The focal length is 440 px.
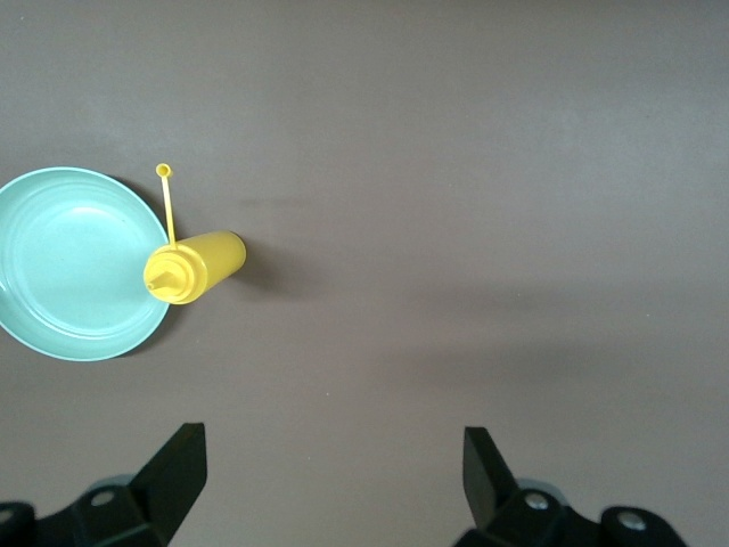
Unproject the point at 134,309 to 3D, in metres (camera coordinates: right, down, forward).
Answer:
(-0.249, 0.036, 0.469)

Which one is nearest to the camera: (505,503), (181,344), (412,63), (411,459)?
(505,503)

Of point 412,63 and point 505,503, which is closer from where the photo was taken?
point 505,503

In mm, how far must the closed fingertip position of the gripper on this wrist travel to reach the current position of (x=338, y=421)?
362

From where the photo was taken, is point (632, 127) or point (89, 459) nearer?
point (632, 127)

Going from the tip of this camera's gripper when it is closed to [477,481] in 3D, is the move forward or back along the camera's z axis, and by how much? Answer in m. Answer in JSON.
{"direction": "back", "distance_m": 0.036}

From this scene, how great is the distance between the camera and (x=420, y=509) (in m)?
0.53

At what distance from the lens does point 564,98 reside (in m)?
0.46

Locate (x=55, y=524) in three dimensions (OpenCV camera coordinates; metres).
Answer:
(-0.074, 0.059, 0.103)

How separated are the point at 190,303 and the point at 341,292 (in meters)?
0.16

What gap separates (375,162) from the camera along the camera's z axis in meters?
0.46

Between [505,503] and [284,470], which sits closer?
[505,503]

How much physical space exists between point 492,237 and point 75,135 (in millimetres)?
448

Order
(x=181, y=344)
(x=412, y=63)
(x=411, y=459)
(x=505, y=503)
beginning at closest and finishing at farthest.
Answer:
(x=505, y=503) → (x=412, y=63) → (x=181, y=344) → (x=411, y=459)

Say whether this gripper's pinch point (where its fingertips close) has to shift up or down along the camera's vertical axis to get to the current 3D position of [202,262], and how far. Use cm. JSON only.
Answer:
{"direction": "up", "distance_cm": 7.0}

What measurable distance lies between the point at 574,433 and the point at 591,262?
20.7 cm

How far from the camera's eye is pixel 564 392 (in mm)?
516

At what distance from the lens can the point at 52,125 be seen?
443 millimetres

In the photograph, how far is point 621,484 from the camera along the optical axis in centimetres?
53.9

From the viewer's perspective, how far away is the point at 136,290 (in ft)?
1.53

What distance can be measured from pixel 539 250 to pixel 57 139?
0.52 meters

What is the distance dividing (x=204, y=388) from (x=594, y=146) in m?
0.50

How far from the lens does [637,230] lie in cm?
48.8

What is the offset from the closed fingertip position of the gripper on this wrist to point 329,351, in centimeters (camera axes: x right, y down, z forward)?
(-3.1, 2.5, 33.0)

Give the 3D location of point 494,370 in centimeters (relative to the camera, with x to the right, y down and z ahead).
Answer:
(14.7, 11.0, 50.7)

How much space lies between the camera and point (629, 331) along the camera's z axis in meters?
0.51

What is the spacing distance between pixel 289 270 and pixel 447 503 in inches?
13.37
